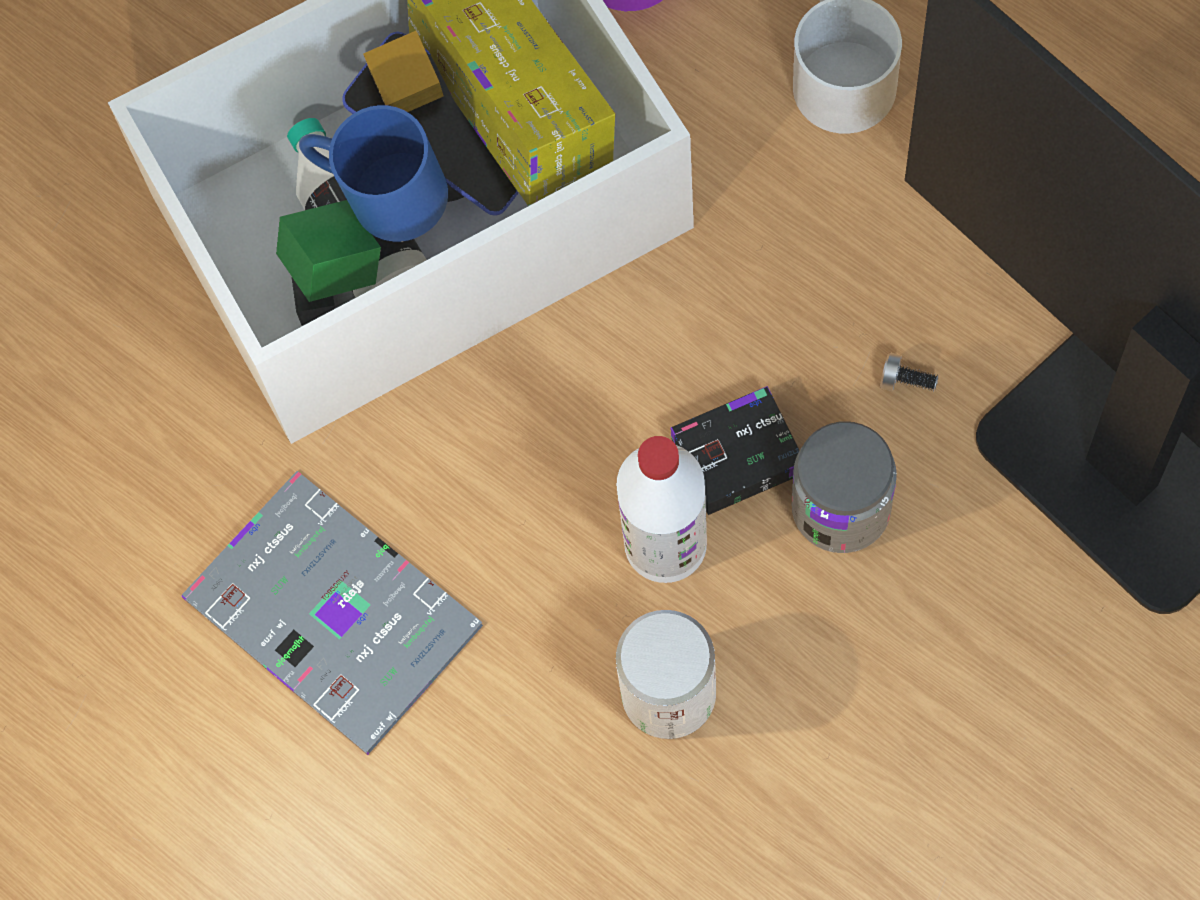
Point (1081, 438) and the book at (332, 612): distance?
0.61m
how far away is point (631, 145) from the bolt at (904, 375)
0.31m
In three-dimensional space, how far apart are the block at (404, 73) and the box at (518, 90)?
0.10m
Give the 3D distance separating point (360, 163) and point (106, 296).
0.27m
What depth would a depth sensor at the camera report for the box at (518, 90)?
2.07m
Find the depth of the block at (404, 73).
2.11m
